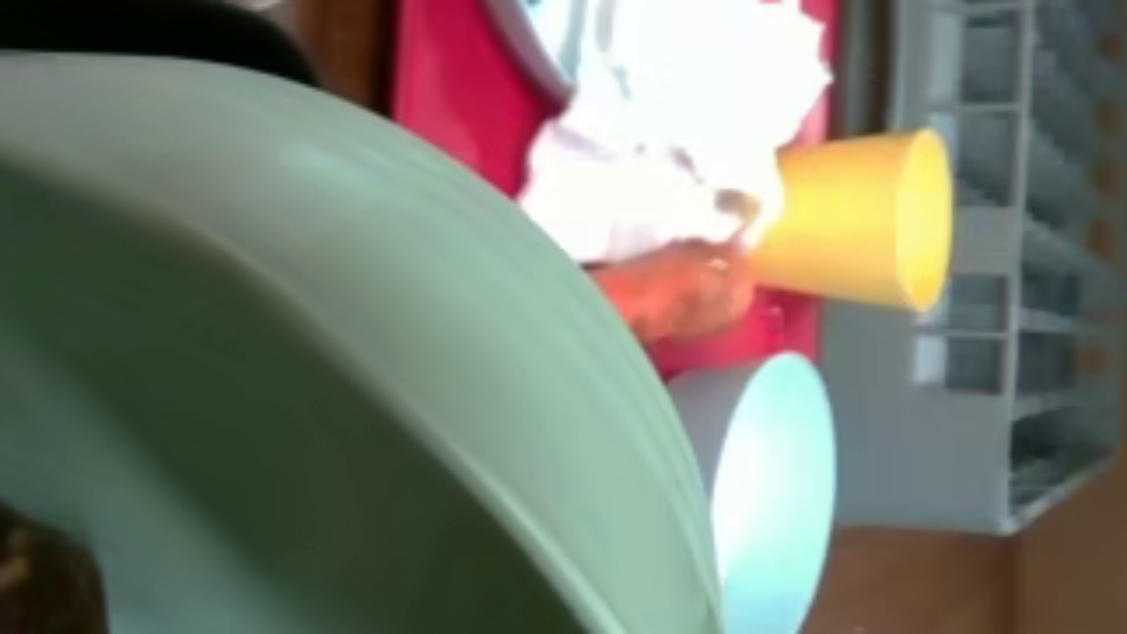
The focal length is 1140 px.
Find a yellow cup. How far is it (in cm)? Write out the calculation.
Location: (855, 243)
Endpoints: (845, 295), (872, 137)
Size in the image = √((872 - 845)² + (295 - 137)²) = 160 px
Actual size ≈ 6.5 cm
Depth = focal length × actual size / size in the image = 1140 × 6.5 / 160 = 46.3 cm
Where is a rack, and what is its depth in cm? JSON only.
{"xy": [974, 383], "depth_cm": 57.3}
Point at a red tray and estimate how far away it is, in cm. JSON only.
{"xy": [474, 110], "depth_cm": 33.5}
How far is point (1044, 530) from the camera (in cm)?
109.0
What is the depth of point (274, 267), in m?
0.072
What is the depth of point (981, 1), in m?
0.579
